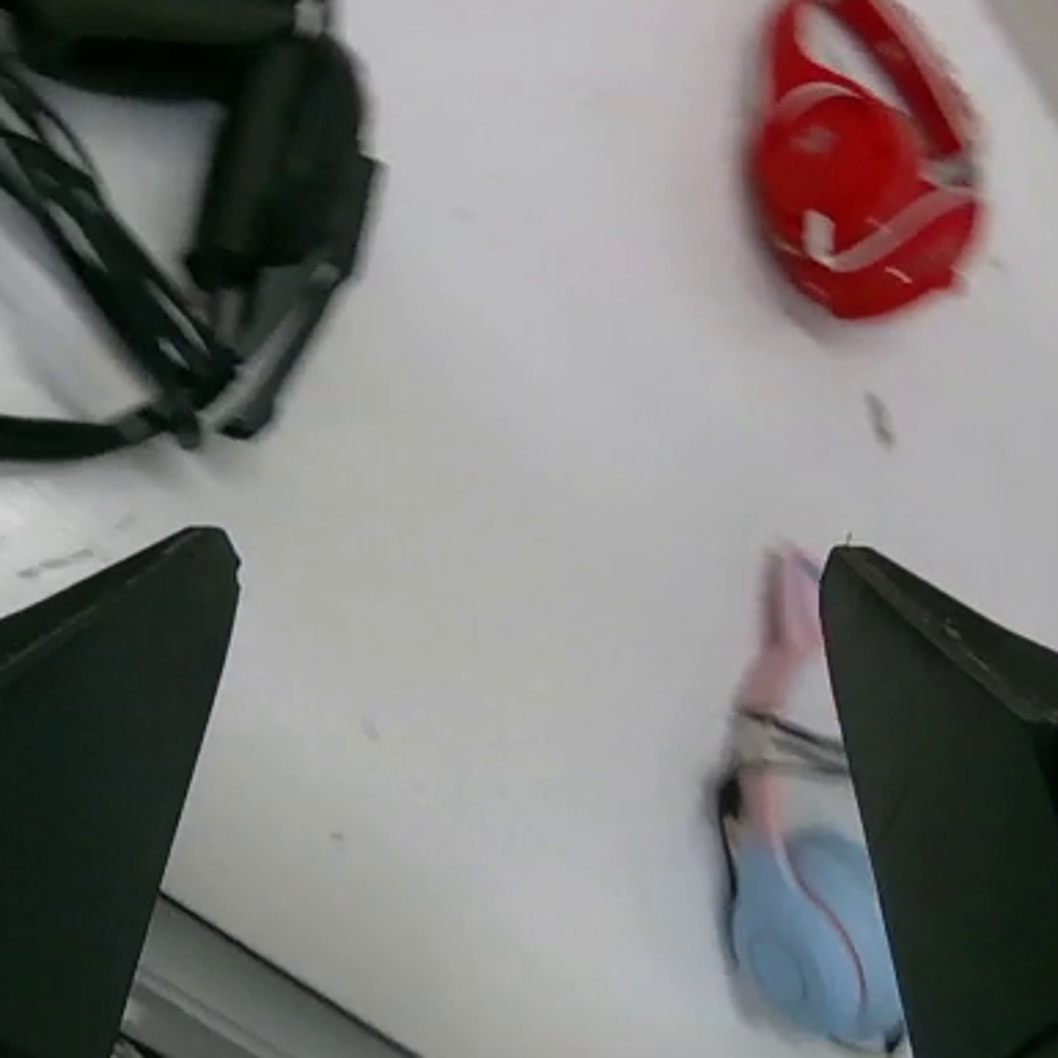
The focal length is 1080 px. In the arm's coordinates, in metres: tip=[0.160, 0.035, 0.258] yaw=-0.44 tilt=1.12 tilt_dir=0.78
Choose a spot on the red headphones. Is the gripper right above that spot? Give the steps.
Red headphones: pixel (869, 193)
Where the gripper would land: (101, 564)
Offset right in the image ~ 0.317 m
Offset up in the image ~ 0.177 m
Image right, in the arm's axes = (cos(yaw), sin(yaw)) = (cos(-0.44), sin(-0.44)) = (0.905, -0.426)
Image up, in the arm's axes = (-sin(yaw), cos(yaw)) = (0.426, 0.905)
Move = offset right * image right + offset up * image up = 0.317 * (0.905, -0.426) + 0.177 * (0.426, 0.905) = (0.362, 0.025) m
Goal = tip + move = (0.160, 0.035) + (0.362, 0.025) = (0.522, 0.060) m
Length of the move = sqrt(0.362**2 + 0.025**2) = 0.363 m
Lined up (within 0.02 m)? 0.363 >= 0.02, so no
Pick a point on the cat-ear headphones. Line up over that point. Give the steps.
Cat-ear headphones: pixel (806, 919)
Where the gripper would land: (101, 564)
Offset right in the image ~ 0.273 m
Offset up in the image ~ -0.146 m
Image right, in the arm's axes = (cos(yaw), sin(yaw)) = (cos(-0.44), sin(-0.44)) = (0.905, -0.426)
Image up, in the arm's axes = (-sin(yaw), cos(yaw)) = (0.426, 0.905)
Move = offset right * image right + offset up * image up = 0.273 * (0.905, -0.426) + (-0.146) * (0.426, 0.905) = (0.185, -0.248) m
Goal = tip + move = (0.160, 0.035) + (0.185, -0.248) = (0.345, -0.213) m
Length of the move = sqrt(0.185**2 + (-0.248)**2) = 0.309 m
Already lined up (within 0.02 m)? 0.309 >= 0.02, so no
